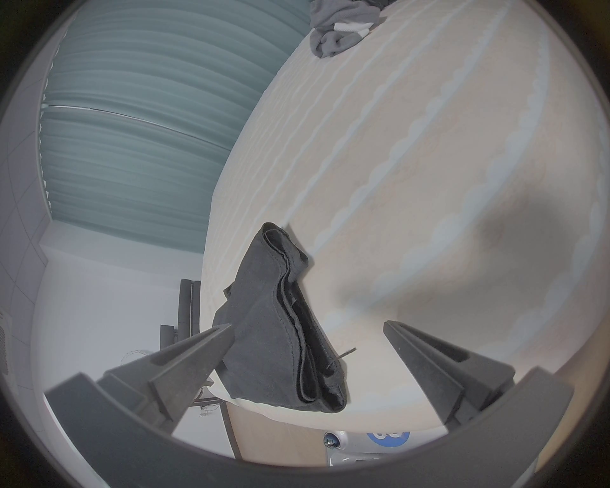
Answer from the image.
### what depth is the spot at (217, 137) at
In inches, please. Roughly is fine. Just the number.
48

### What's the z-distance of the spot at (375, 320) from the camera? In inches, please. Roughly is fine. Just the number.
4

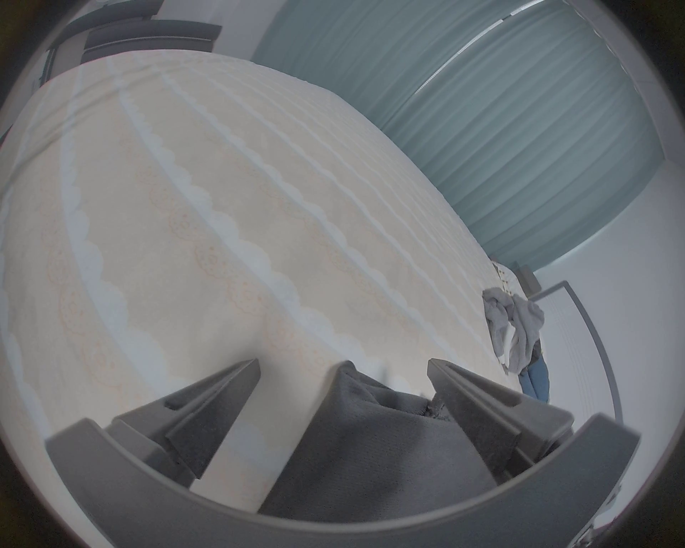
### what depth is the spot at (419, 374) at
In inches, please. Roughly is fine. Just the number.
6

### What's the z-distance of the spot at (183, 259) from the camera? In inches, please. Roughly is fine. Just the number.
3

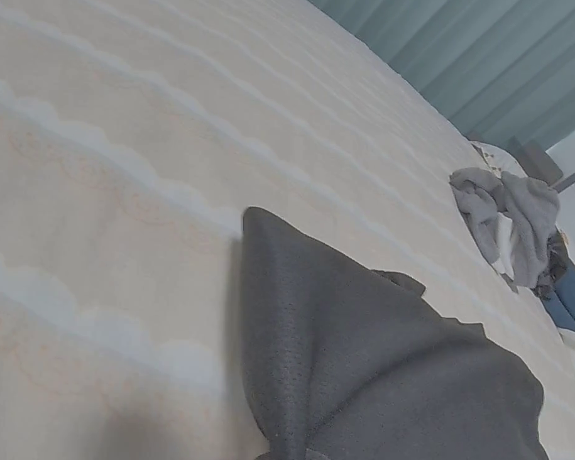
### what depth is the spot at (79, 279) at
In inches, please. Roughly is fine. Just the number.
4

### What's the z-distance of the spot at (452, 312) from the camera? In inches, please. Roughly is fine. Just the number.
10

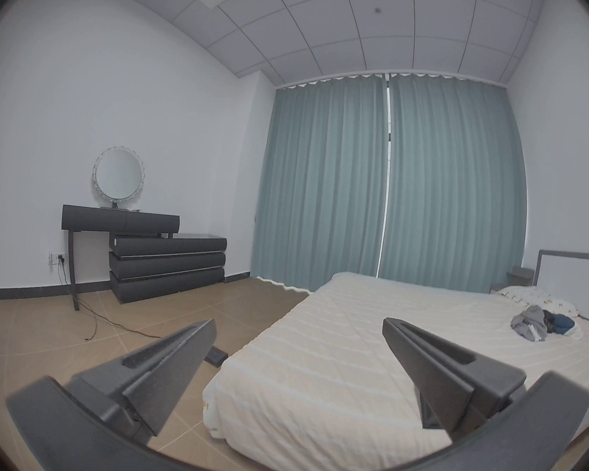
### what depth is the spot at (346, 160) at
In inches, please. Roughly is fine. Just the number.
78

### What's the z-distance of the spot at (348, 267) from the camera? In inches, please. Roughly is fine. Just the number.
77

